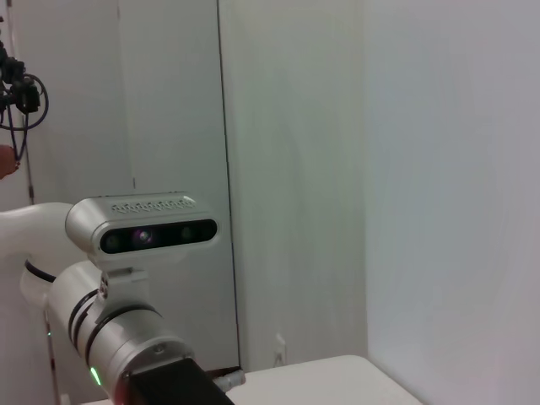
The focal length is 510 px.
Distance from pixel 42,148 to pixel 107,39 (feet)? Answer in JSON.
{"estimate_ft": 1}
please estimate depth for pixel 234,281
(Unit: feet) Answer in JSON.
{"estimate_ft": 5}
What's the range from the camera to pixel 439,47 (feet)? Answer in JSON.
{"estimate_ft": 2}
